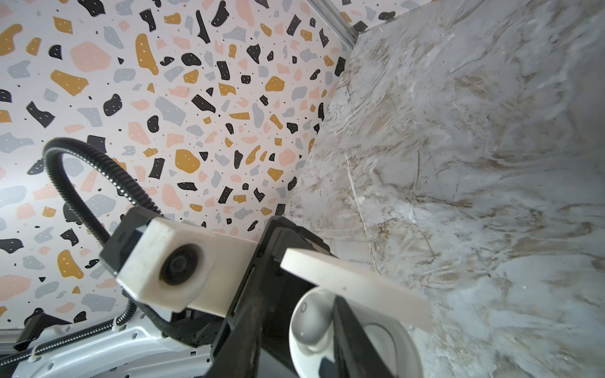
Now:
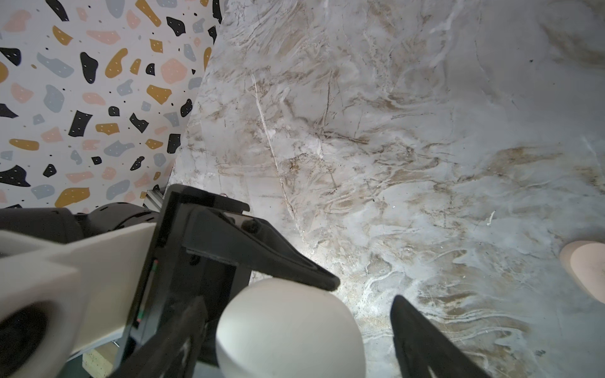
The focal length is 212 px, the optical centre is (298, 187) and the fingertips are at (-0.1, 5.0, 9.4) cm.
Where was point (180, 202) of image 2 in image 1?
[276, 227]
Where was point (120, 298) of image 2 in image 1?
[227, 287]
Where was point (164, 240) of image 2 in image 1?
[261, 254]
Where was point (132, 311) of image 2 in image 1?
[232, 303]
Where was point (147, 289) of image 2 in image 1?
[245, 288]
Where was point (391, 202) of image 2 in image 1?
[519, 280]
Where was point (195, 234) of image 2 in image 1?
[282, 246]
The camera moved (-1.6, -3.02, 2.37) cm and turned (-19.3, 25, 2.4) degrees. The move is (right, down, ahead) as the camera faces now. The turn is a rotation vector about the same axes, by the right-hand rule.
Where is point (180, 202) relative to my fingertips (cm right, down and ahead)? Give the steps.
Match in image 1: (276, 227)
Lens distortion: small
Without the rotation = (276, 227) rotated by (19.3, -25, -2.4) degrees = (171, 157)
Shift in y = 157 - 202 = -45 px
Pixels from centre = 157 - 187 = -30 px
Depth = (focal length · move down - pixels from centre · move ahead) / shift = (212 · (-3.02) - (-30) · 2.37) / (-45) = (-640.24 - (-71.1)) / (-45) = -569.14 / (-45) = 12.6 cm
Right of the camera = (x - centre x) · depth / focal length = (180 - 298) · 12.6 / 212 = -7.0 cm
Down from the camera = (y - centre y) · depth / focal length = (202 - 187) · 12.6 / 212 = 0.9 cm
Offset = (right, down, depth) - fingertips = (-7.0, 0.9, 12.6) - (-0.1, 5.0, 9.4) = (-6.9, -4.1, 3.2) cm
Between the fingers? no
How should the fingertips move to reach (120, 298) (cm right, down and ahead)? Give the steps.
Match in image 1: (227, 287)
Lens distortion: small
Without the rotation = (227, 287) rotated by (19.3, -25, -2.4) degrees = (118, 229)
Shift in y = 229 - 298 = -69 px
Pixels from centre = 229 - 187 = 42 px
Depth = (focal length · move down - pixels from centre · move ahead) / shift = (212 · (-3.02) - 42 · 2.37) / (-69) = (-640.24 - 99.54) / (-69) = -739.78 / (-69) = 10.7 cm
Right of the camera ≈ -9.0 cm
Down from the camera ≈ 5.3 cm
Offset = (right, down, depth) - fingertips = (-9.0, 5.3, 10.7) - (-0.1, 5.0, 9.4) = (-8.9, 0.3, 1.3) cm
Between the fingers? no
